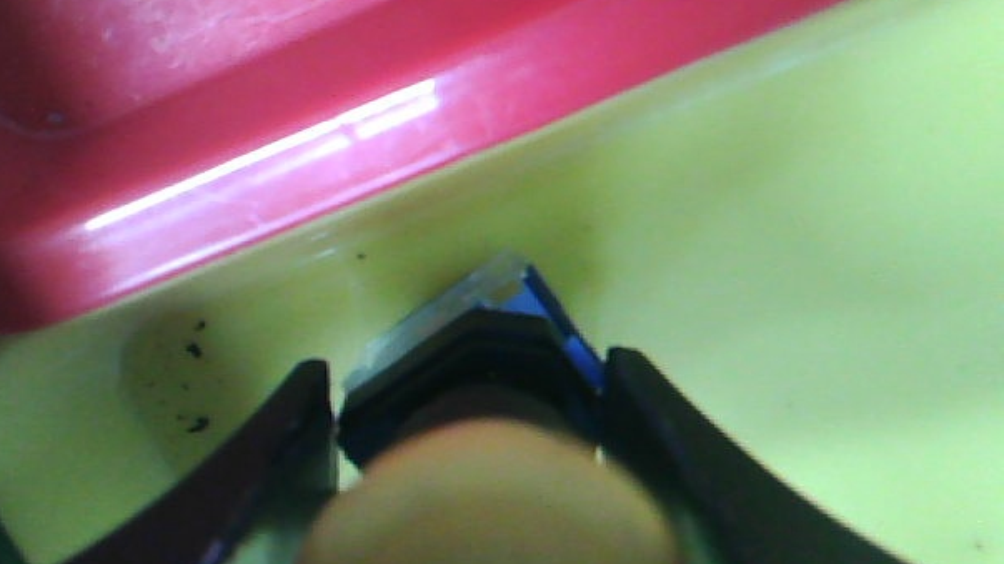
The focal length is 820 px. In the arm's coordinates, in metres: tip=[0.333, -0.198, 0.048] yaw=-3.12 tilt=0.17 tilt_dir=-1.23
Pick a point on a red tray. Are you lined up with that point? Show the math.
Red tray: pixel (225, 24)
Spot straight below the gripper: (487, 419)
Error right in the picture ≈ -0.043 m
Error up in the picture ≈ 0.056 m
Picture right, in the arm's axes = (cos(yaw), sin(yaw)) = (cos(-3.12), sin(-3.12)) = (-1.000, -0.022)
Picture up, in the arm's axes = (-sin(yaw), cos(yaw)) = (0.022, -1.000)
Move = error right × picture right + error up × picture up = -0.043 × (-1.000, -0.022) + 0.056 × (0.022, -1.000) = (0.044, -0.055) m
New position = tip + move = (0.333, -0.198) + (0.044, -0.055) = (0.377, -0.253) m
Distance to move = √(0.044² + (-0.055)²) = 0.070 m
Lined up (within 0.02 m)? 0.070 ≥ 0.02, so no
